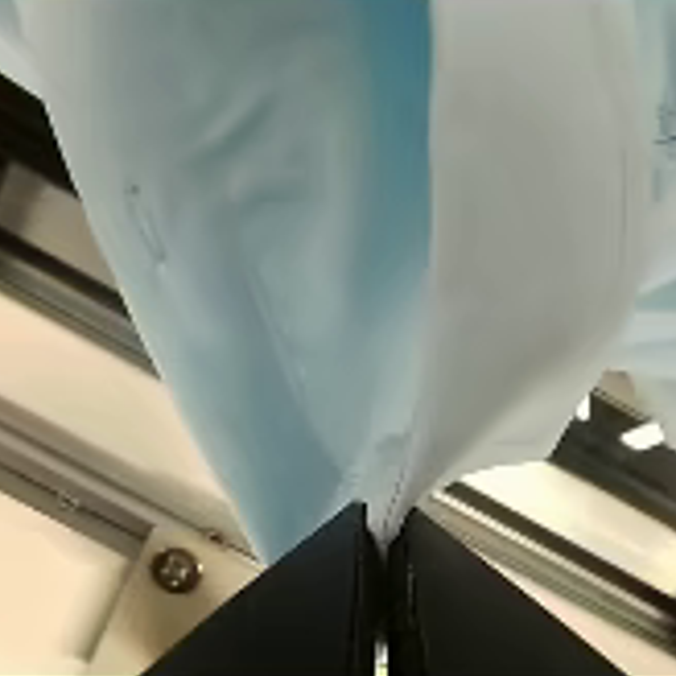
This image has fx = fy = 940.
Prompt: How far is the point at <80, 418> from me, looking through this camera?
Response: It's about 35.2cm away.

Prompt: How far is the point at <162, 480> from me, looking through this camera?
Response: It's about 35.7cm away.

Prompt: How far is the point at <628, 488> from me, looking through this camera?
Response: It's about 35.5cm away.

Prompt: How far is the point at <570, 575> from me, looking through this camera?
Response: It's about 36.2cm away.

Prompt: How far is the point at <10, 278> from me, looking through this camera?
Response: It's about 33.9cm away.

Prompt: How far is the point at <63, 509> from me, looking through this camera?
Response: It's about 36.2cm away.

